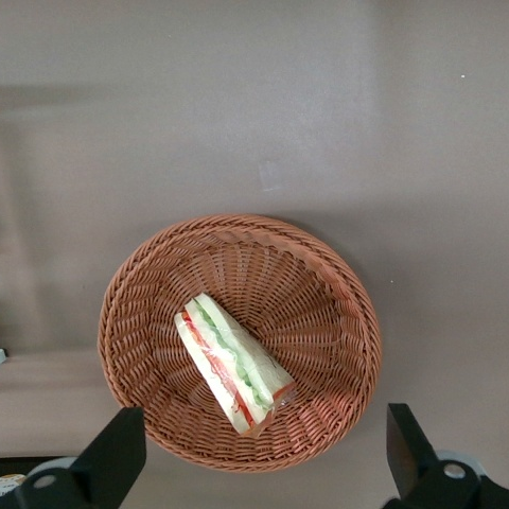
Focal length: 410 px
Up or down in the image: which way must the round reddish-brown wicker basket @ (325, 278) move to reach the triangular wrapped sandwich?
down
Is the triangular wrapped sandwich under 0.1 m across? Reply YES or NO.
YES
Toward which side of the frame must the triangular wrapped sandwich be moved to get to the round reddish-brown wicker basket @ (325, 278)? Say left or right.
right
